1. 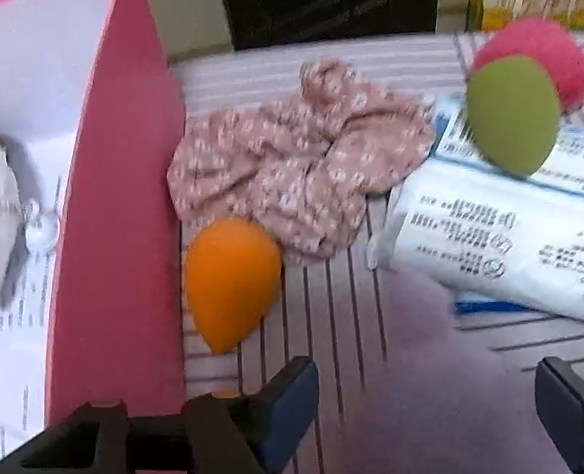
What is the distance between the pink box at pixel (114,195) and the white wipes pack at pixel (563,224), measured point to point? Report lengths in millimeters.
172 mm

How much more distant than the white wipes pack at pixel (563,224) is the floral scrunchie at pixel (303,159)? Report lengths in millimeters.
37 mm

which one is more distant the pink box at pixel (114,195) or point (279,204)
Point (279,204)

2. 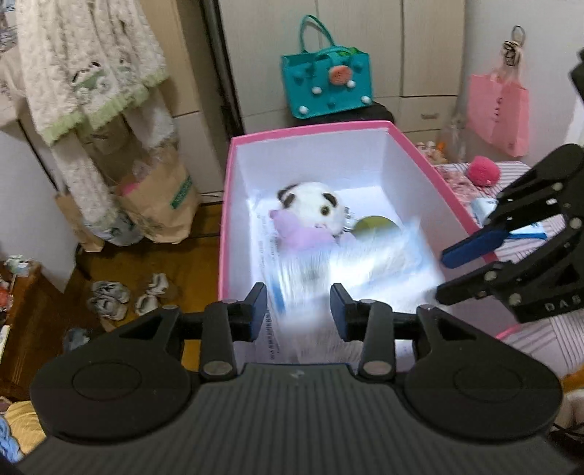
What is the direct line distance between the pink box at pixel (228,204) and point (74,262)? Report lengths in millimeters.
1408 mm

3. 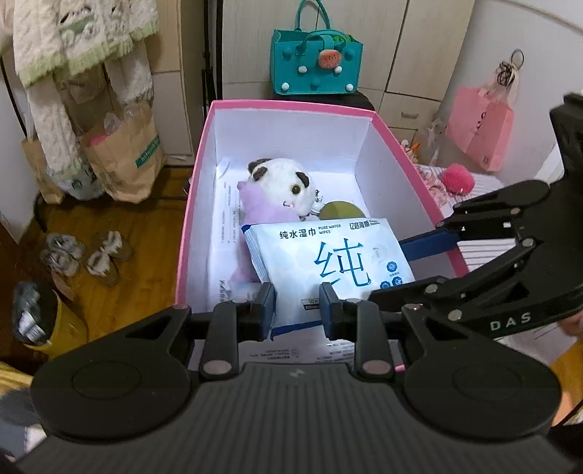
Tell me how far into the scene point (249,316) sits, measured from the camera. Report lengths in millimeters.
106 mm

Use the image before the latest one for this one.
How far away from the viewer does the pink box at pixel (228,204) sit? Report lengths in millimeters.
243 mm

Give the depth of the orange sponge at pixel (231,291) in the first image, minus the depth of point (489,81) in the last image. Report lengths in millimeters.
-549 mm

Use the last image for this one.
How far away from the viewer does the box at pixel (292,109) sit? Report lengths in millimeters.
308 mm

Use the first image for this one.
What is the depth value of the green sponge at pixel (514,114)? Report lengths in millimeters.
210 mm

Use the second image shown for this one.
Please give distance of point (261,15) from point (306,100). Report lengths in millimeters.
371 mm

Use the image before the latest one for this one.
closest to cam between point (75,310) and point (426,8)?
Point (426,8)

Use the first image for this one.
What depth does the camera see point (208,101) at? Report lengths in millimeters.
315 mm

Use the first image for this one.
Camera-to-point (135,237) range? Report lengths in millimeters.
201 mm

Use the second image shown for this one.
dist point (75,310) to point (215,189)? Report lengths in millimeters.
992 mm

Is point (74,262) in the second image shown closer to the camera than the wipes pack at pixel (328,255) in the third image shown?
No

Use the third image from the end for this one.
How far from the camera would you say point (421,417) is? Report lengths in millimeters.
207 mm

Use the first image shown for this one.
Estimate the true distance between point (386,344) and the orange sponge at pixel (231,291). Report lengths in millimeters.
67 mm

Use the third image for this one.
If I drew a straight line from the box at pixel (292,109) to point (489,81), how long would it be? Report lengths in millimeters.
1008 mm

